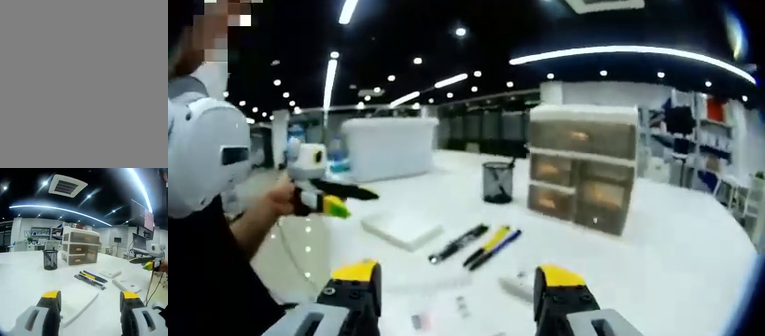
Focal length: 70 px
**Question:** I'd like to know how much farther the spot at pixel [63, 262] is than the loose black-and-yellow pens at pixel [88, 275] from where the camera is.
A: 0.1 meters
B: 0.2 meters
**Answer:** B

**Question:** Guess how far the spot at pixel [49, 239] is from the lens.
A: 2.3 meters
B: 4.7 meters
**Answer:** B

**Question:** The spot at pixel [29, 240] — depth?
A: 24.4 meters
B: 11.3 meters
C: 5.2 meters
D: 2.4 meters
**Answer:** D

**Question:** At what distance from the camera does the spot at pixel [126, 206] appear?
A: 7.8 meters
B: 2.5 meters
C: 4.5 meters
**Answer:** B

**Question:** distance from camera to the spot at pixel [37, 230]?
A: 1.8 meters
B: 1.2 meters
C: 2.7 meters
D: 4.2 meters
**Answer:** D

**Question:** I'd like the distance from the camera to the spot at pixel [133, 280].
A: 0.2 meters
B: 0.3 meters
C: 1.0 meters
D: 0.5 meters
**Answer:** B

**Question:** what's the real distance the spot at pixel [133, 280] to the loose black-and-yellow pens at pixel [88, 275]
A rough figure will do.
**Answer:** 0.2 meters

